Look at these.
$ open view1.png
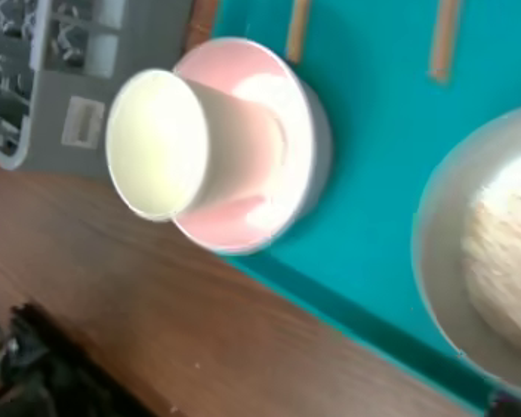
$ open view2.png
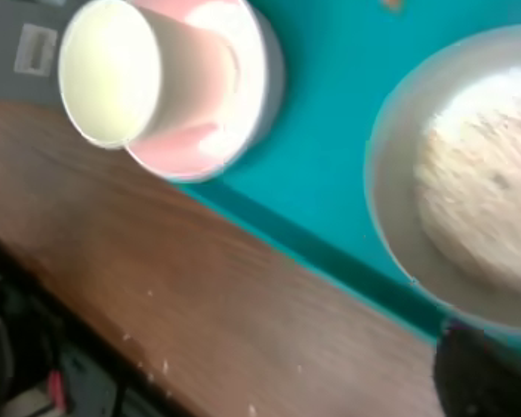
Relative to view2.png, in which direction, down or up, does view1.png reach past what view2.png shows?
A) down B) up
B
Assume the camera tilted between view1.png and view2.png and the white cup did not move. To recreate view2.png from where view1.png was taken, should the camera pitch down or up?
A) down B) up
A
